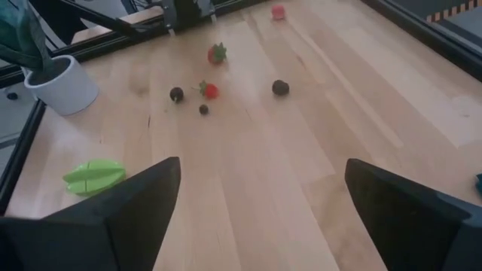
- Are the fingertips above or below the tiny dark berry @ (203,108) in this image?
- Below
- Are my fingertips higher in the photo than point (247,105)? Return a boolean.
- False
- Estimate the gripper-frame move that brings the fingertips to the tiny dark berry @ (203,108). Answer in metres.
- Left 0.073 metres; down 0.045 metres; forward 0.298 metres
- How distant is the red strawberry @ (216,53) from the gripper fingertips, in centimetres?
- 40.3 centimetres
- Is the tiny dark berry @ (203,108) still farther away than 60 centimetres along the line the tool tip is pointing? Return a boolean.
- False
